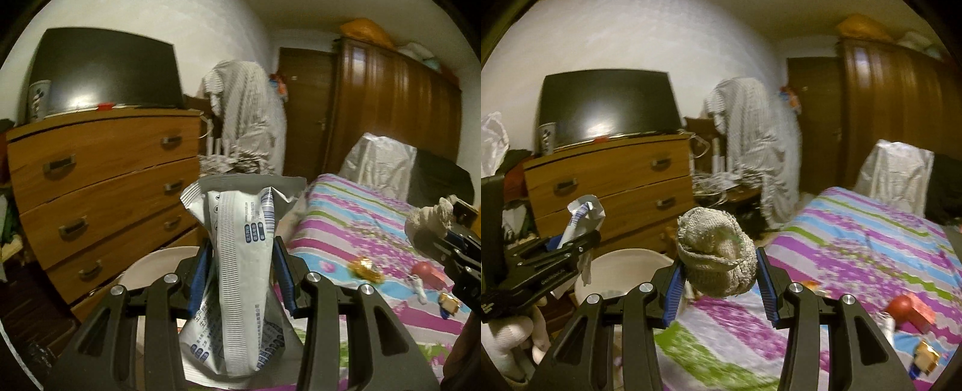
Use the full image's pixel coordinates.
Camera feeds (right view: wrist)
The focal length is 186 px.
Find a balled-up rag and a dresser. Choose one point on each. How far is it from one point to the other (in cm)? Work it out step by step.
Balled-up rag: pixel (717, 258), depth ≈ 9.8 cm
Dresser: pixel (610, 187), depth ≈ 64.7 cm
Gap in the image plane ≈ 45.5 cm
Depth gap = 64.7 - 9.8 = 54.9 cm
Distance = √(gap in the image plane² + depth gap²) = √(45.5² + 54.9²) = 71.3 cm
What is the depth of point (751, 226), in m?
1.321
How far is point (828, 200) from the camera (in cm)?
87.7
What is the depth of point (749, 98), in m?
1.271
